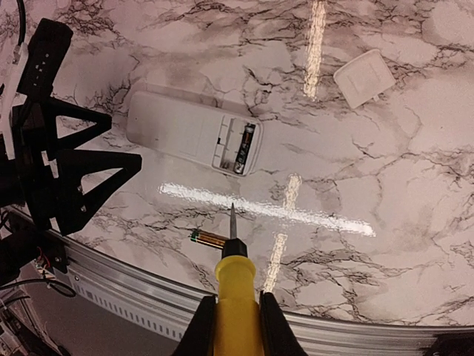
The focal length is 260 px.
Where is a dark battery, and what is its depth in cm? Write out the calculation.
Location: (241, 159)
Opposite edges: (237, 173), (251, 124)
Span in pixels = √((251 − 237)² + (173 − 124)²) = 51 px
Real span ≈ 4.4 cm
Depth = focal length × real span / span in pixels = 260 × 4.4 / 51 = 22.4 cm
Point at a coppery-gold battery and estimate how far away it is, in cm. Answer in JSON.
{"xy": [209, 239], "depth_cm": 26.1}
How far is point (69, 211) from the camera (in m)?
0.160
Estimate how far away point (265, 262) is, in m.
0.257
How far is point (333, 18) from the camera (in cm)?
17.9
